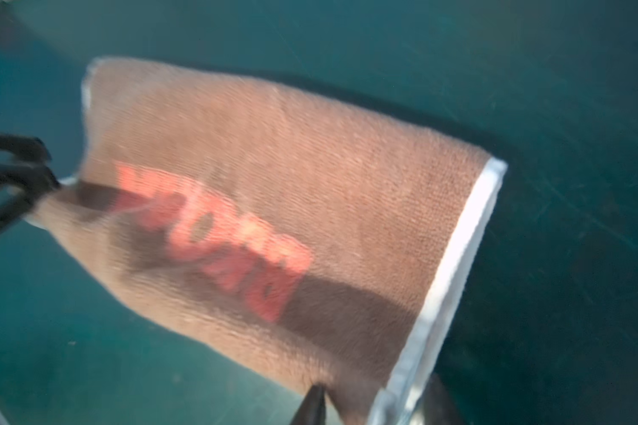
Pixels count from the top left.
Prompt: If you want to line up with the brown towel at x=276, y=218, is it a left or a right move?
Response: left

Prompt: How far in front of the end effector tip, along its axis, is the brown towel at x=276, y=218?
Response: 6.6 cm

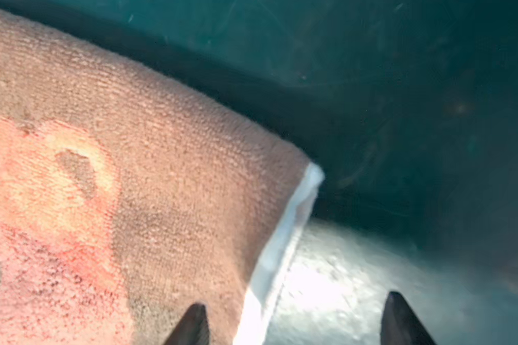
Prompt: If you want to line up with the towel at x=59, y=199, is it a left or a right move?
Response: left

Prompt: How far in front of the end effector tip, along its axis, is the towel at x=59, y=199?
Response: 5.0 cm

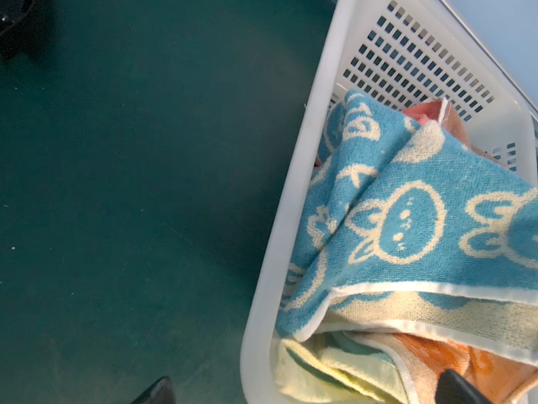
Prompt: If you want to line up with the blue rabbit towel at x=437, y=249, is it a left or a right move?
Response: right

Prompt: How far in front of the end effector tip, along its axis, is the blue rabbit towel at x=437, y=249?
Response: 7.6 cm

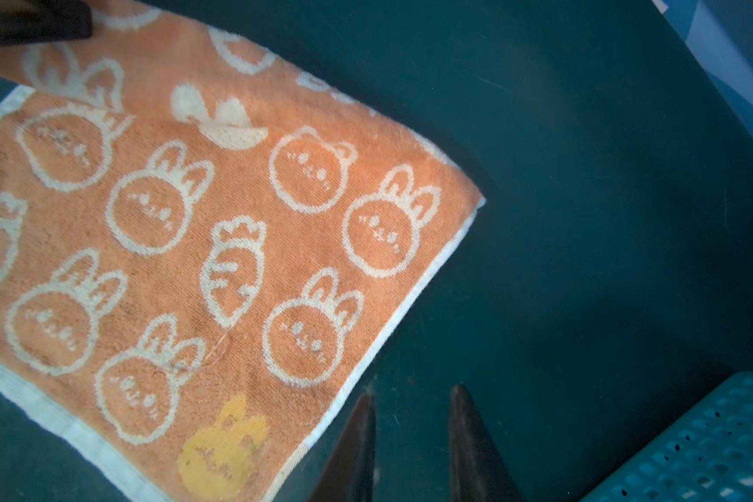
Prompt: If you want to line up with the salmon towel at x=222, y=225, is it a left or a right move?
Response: left

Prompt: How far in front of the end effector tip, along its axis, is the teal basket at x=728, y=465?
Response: 2.2 cm

